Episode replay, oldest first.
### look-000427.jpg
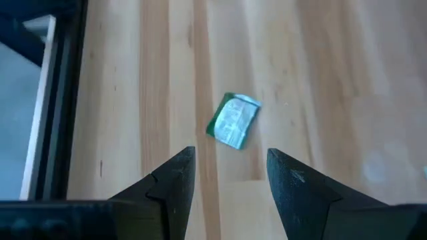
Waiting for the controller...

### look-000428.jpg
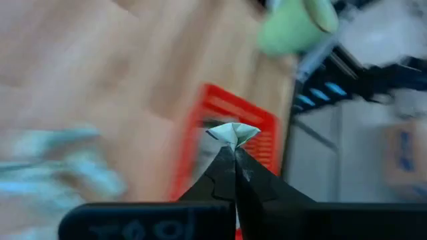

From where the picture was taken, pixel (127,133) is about 230 mm away.
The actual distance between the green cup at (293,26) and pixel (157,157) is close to 268 mm.
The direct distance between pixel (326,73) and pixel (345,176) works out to 1942 mm.
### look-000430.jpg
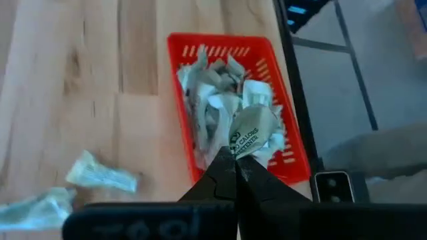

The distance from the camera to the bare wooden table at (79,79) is 212 mm.
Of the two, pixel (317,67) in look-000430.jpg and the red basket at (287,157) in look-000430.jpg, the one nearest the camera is the red basket at (287,157) in look-000430.jpg.
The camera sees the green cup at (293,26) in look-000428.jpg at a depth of 318 mm.
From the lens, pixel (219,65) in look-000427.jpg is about 226 mm away.
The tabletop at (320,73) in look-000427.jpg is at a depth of 219 mm.
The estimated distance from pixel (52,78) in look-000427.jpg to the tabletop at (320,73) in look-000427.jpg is 270 mm.
